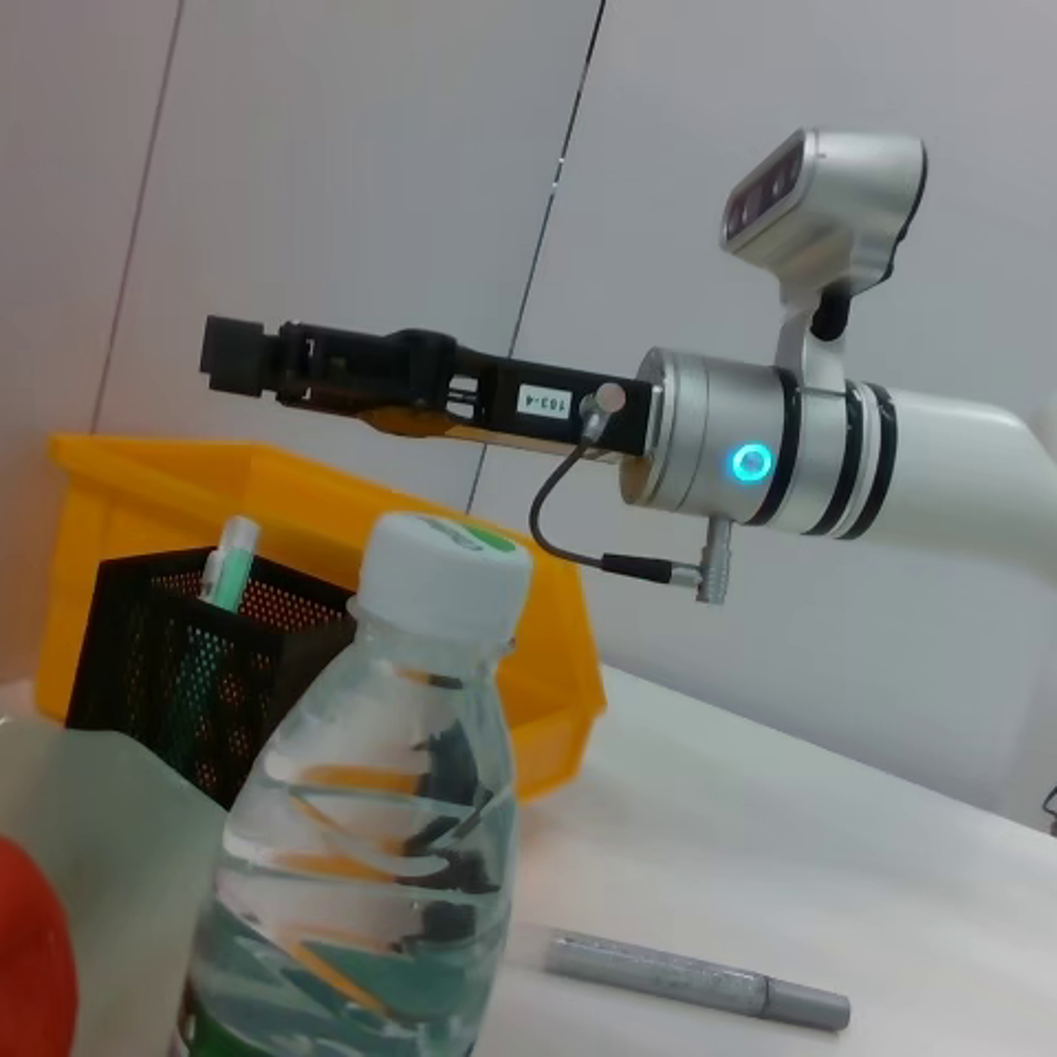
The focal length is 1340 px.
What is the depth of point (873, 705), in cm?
87.0
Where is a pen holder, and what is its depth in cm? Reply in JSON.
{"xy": [197, 681], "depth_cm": 41.7}
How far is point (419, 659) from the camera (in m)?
0.245
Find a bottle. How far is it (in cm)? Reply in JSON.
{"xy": [353, 919], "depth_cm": 23.9}
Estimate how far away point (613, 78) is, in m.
0.896
